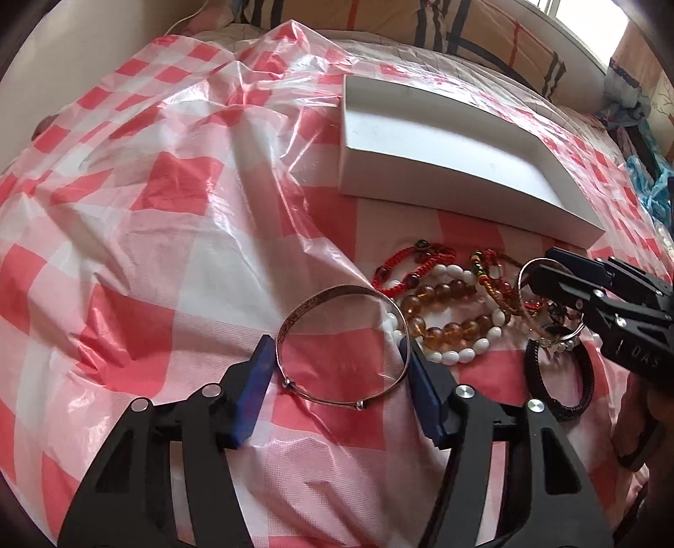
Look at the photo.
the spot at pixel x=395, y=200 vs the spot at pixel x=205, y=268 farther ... The spot at pixel x=395, y=200.
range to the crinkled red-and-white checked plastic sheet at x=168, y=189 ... 0.131 m.
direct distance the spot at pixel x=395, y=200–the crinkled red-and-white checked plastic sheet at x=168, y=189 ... 0.147 m.
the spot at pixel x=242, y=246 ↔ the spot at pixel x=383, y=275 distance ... 0.079 m.
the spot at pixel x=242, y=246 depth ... 0.135 m.
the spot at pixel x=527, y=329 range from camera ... 0.131 m.
